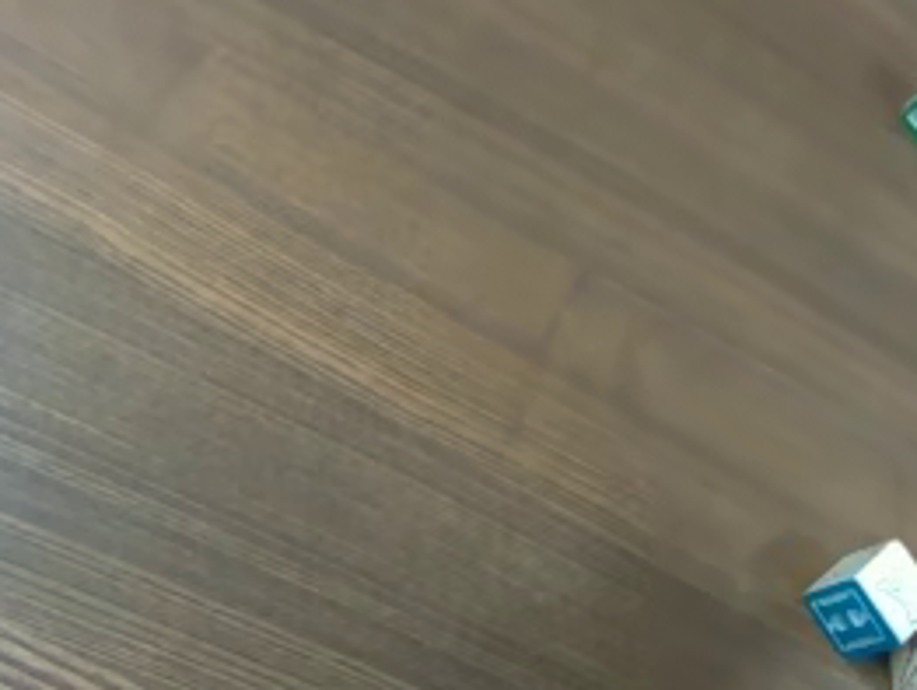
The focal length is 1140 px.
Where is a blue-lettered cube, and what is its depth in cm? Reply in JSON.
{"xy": [869, 600], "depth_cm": 40.4}
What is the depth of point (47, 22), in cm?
38.9
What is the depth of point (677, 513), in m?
0.419
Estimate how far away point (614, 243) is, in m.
0.458
